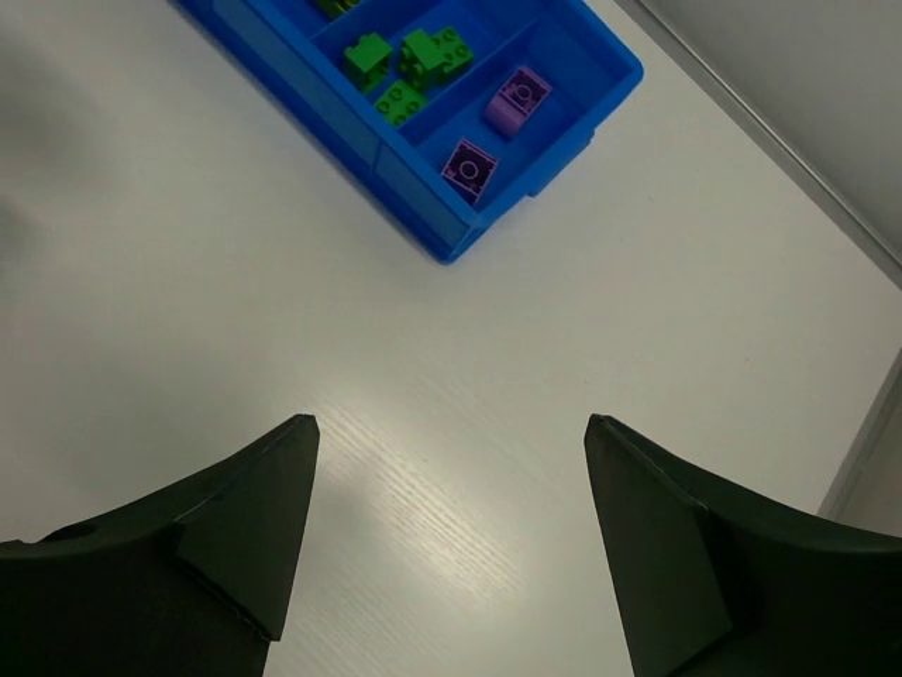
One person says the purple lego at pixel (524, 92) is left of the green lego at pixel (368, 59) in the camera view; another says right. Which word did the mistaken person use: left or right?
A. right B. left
B
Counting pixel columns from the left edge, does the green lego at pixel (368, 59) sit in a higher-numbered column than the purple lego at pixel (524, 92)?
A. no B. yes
A
